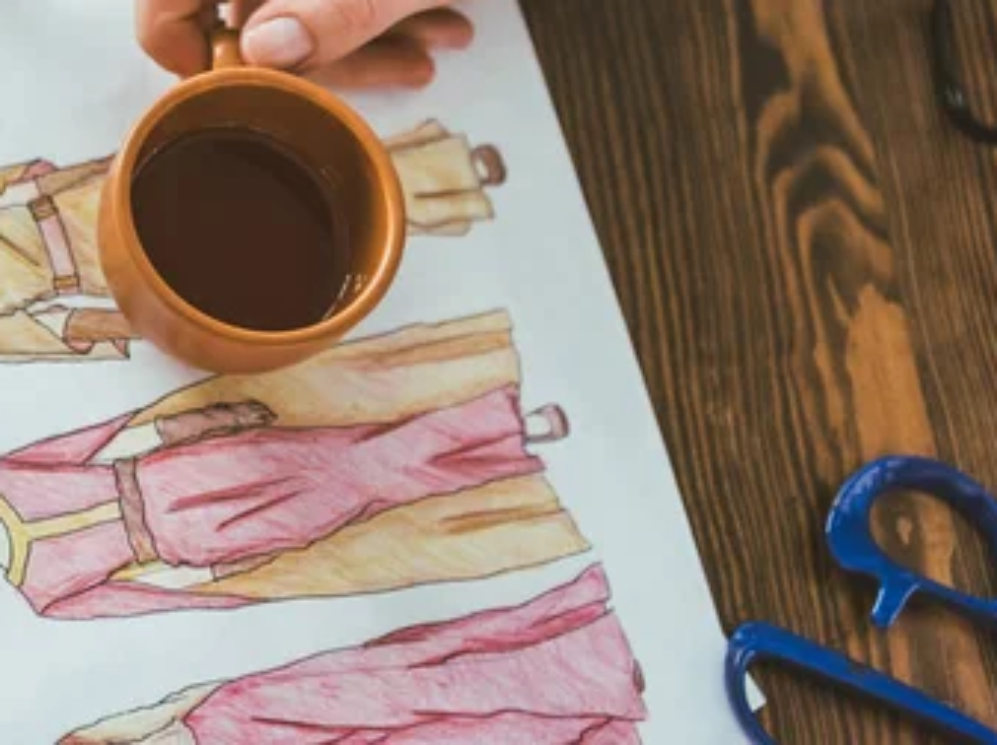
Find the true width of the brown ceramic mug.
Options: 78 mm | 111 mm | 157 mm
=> 78 mm
